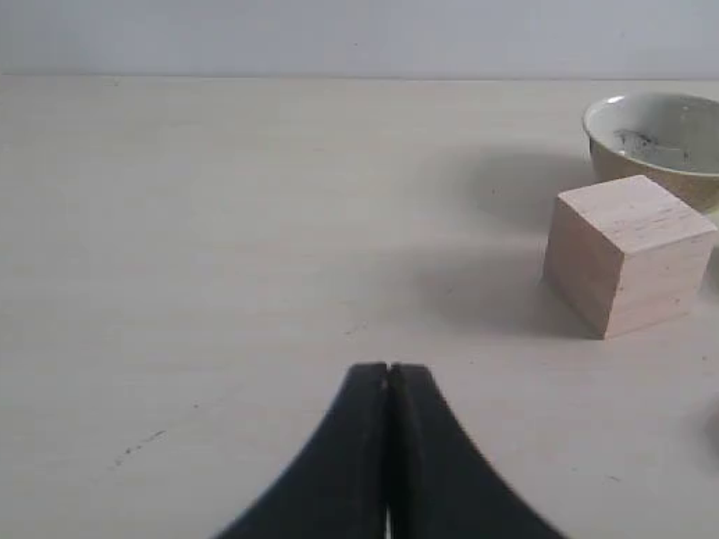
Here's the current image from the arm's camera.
Tell me the distance from the camera to the spot at (473, 303). Use centimeters. 39.9 centimeters
How much farther off is the spot at (320, 281) than the spot at (205, 528)? Use centimeters. 12.4 centimeters
Of the spot at (416, 257) and the spot at (527, 492), which one is farther from the camera? The spot at (416, 257)
What is the depth value of the spot at (9, 532)? Use centimeters. 29.3 centimeters
